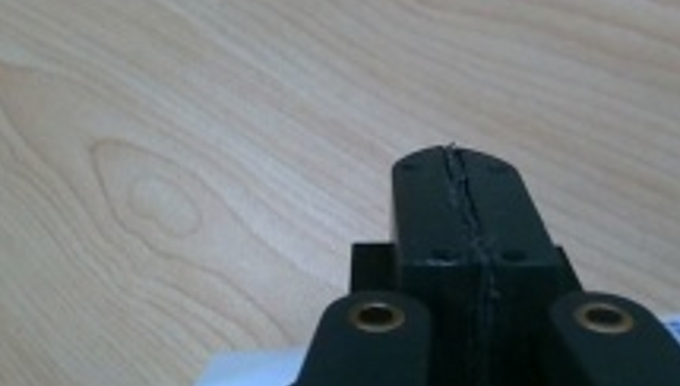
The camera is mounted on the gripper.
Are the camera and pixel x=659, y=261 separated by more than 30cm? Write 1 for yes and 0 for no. 0
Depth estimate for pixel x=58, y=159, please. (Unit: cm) about 19.6cm
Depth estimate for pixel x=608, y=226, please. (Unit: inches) about 6.2in
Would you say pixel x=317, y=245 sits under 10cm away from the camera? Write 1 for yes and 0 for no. 0
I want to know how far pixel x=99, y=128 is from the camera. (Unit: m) about 0.200m
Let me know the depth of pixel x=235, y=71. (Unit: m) about 0.202m
